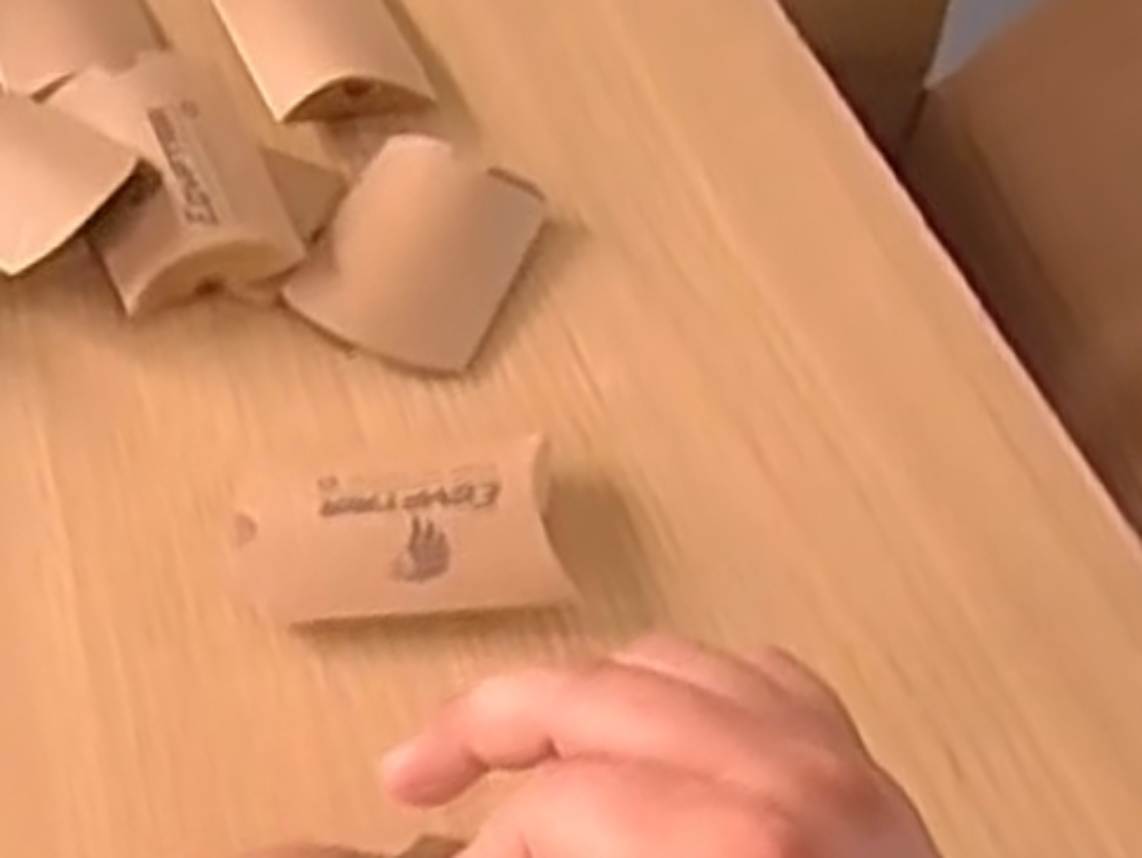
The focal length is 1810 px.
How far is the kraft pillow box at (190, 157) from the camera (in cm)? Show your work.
Endpoints: (155, 51), (236, 287)
Physical span ≈ 7.6 cm
Span in the image = √((236 - 155)² + (287 - 51)²) = 250 px
Depth = focal length × physical span / span in the image = 1810 × 7.6 / 250 = 55.0 cm
